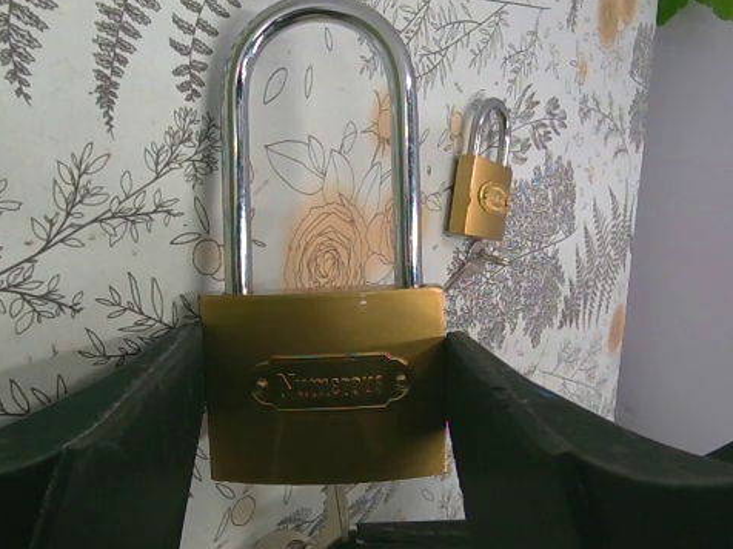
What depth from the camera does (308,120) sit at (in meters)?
0.17

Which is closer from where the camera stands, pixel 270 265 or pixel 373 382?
pixel 373 382

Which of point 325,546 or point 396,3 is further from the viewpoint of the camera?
point 396,3

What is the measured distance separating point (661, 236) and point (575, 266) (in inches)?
6.59

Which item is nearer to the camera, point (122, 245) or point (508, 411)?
point (508, 411)

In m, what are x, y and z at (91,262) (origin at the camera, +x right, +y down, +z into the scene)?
(-0.058, -0.003, 0.125)

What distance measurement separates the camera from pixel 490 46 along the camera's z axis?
253 millimetres

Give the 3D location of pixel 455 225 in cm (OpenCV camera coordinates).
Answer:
(3.4, -1.9, 24.0)

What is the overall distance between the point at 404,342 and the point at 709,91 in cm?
43.9

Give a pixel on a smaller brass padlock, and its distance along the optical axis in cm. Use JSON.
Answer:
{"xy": [482, 192], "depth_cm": 24.0}

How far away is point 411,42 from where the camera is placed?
207 mm

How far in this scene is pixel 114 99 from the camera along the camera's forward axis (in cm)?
12.3

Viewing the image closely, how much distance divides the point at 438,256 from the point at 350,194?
63 mm

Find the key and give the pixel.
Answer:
(336, 500)

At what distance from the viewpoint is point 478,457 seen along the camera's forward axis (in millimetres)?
118

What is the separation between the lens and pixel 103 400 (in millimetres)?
94

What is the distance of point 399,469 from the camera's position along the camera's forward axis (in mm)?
141

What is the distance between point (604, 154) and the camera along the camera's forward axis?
39.7cm
